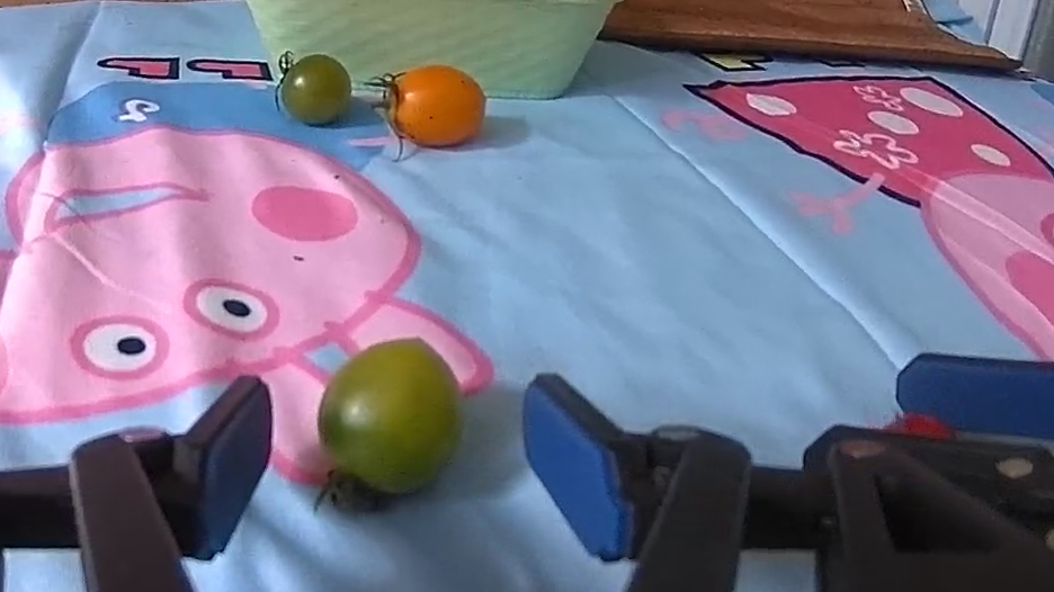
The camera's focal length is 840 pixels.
Prompt: Does the small dark green tomato at (386, 419) need to move down or up in the image so that it reaches the pale green basket at (524, 43)?
Response: up

Prompt: From the pale green basket at (524, 43) to the orange tomato at (430, 104): what is the 3D move in camera-relative left/right, up/down and forward/back? I need it in centimeters.
Response: 3.9 left, then 3.0 down, then 4.3 back

Prompt: Is the small dark green tomato at (386, 419) narrower than 1 cm or not?
Response: no

Prompt: Would a 5 cm gap between the fingers be wide enough for the orange tomato at (430, 104)?
Response: yes

Prompt: Judging by depth from the camera, is the small dark green tomato at (386, 419) farther or closer than the pale green basket at (524, 43)?
Response: closer

